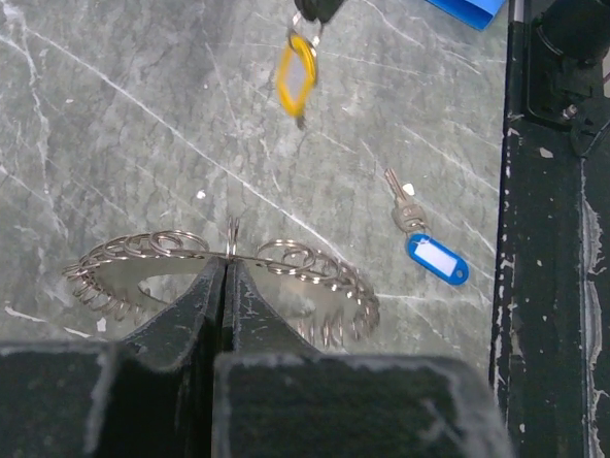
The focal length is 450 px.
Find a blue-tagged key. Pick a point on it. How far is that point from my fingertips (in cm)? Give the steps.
Where the fingertips would meet: pixel (228, 265), depth ≈ 14.9 cm
Blue-tagged key: pixel (440, 261), depth ≈ 32.0 cm
Forward = object depth - fingertip depth = 32.0 - 14.9 = 17.1 cm
Right of the fingertips ≈ 14.6 cm
Down from the fingertips ≈ 1.7 cm
Distance = √(forward² + right² + down²) = √(17.1² + 14.6² + 1.7²) = 22.5 cm
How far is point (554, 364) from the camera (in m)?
0.300
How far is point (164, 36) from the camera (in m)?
0.382
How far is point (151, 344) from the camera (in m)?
0.078
